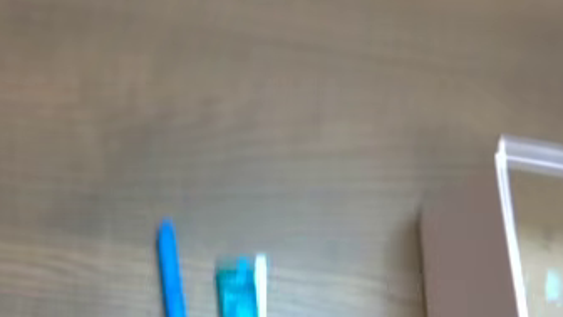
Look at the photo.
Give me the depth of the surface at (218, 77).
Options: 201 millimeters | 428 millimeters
428 millimeters
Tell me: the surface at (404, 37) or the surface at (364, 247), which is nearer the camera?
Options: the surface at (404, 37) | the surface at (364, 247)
the surface at (364, 247)
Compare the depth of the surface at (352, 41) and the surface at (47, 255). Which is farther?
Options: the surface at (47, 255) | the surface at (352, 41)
the surface at (352, 41)
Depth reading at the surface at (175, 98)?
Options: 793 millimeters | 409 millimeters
409 millimeters
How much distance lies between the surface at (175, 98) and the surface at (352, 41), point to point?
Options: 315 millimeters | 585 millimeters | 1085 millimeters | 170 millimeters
170 millimeters
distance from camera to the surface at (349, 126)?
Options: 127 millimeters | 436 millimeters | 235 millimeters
436 millimeters
